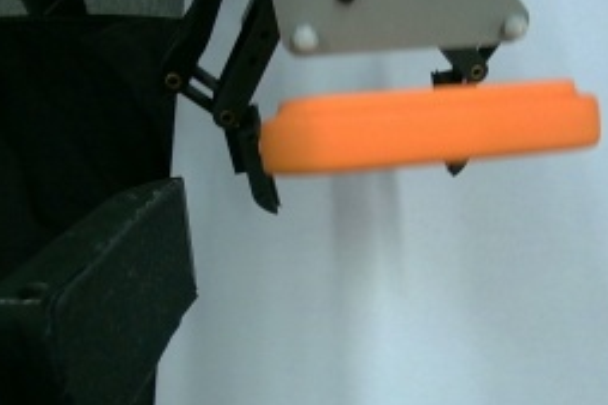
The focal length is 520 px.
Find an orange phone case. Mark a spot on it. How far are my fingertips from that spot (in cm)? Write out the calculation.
Where the fingertips would meet: at (421, 195), depth ≈ 11.2 cm
Orange phone case: at (348, 133), depth ≈ 10.1 cm
Forward = object depth − fingertip depth = 10.1 − 11.2 = -1.1 cm
Right of the fingertips ≈ -1.5 cm
Down from the fingertips ≈ -1.3 cm
Total distance = √(forward² + right² + down²) = √((-1.1)² + (-1.5)² + (-1.3)²) = 2.3 cm
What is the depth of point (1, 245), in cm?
25.9
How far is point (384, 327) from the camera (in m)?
0.266
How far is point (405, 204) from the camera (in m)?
0.289
